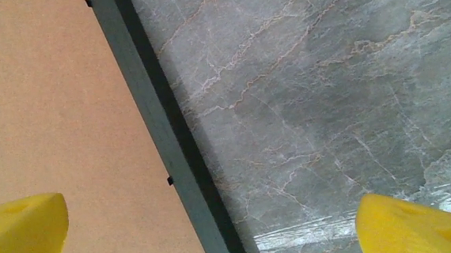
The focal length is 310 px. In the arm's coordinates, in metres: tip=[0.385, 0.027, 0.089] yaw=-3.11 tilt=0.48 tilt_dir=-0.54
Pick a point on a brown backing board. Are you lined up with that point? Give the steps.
Brown backing board: pixel (48, 120)
Spot straight below the gripper: (267, 135)
Error right in the picture ≈ -0.149 m
Error up in the picture ≈ -0.008 m (as if seen from straight overhead; perspective puts the point's pixel above the landing spot)
Picture right, in the arm's axes = (cos(yaw), sin(yaw)) = (cos(-3.11), sin(-3.11)) = (-1.000, -0.032)
Picture up, in the arm's axes = (-sin(yaw), cos(yaw)) = (0.032, -1.000)
Move = error right · picture right + error up · picture up = -0.149 · (-1.000, -0.032) + (-0.008) · (0.032, -1.000) = (0.149, 0.013) m
Target = tip + move = (0.385, 0.027) + (0.149, 0.013) = (0.534, 0.040) m
Distance to move = √(0.149² + 0.013²) = 0.150 m
Lined up (within 0.02 m)? 0.150 ≥ 0.02, so no
